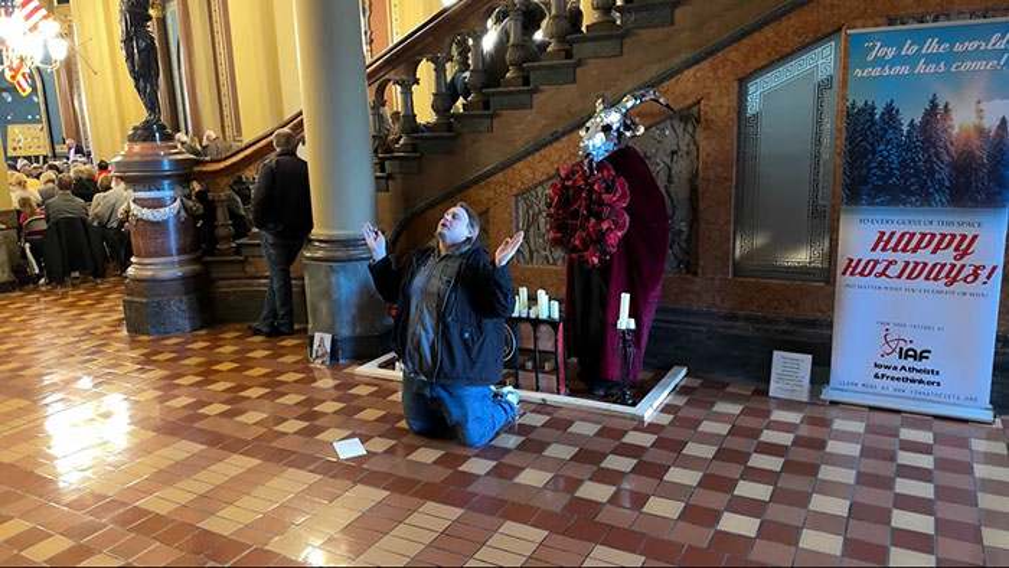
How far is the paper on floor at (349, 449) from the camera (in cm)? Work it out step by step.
Endpoints: (334, 451), (364, 445)
True span ≈ 14.7 cm
Span in the image = √((364 − 334)² + (451 − 445)²) = 31 px
Focal length ≈ 740 px
Distance from the camera = focal length × true span / span in the image = 740 × 14.7 / 31 = 350.9 cm
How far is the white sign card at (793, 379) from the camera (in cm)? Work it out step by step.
Endpoints: (793, 352), (789, 400)
True span ≈ 27.3 cm
Span in the image = √((793 − 789)² + (400 − 352)²) = 48 px
Distance from the camera = focal length × true span / span in the image = 740 × 27.3 / 48 = 420.9 cm
